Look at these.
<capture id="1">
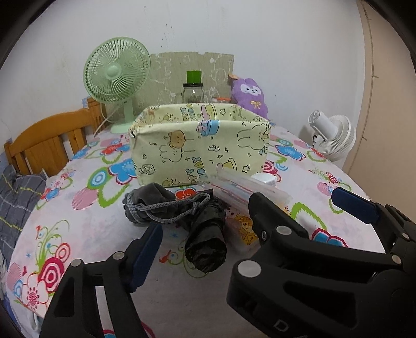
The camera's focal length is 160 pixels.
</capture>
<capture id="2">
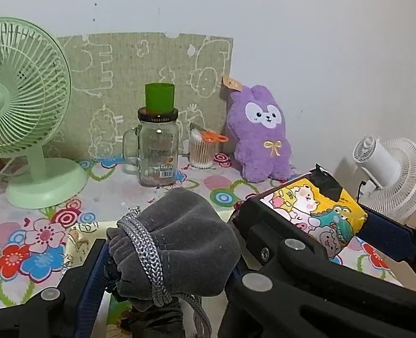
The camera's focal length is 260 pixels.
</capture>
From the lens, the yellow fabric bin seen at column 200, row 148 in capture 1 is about 0.202 m away.
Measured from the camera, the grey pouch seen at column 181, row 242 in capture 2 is 0.097 m away.
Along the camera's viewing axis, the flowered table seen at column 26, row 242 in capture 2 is 0.297 m out.
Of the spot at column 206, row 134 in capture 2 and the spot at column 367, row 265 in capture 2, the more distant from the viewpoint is the spot at column 206, row 134 in capture 2.
